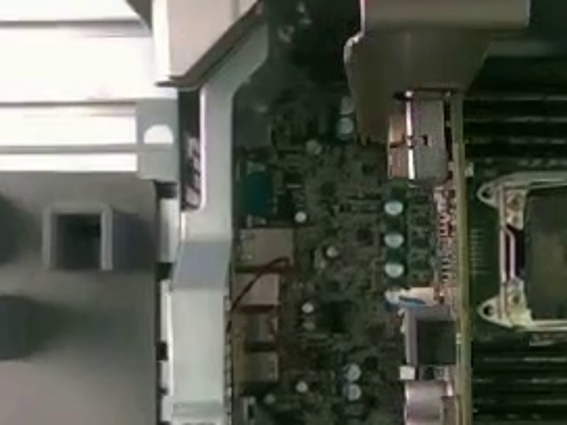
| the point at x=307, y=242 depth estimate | 39.4 centimeters. |
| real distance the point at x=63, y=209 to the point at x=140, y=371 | 8.9 centimeters. |
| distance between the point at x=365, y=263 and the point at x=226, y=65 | 15.2 centimeters. |
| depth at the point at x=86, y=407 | 41.1 centimeters. |
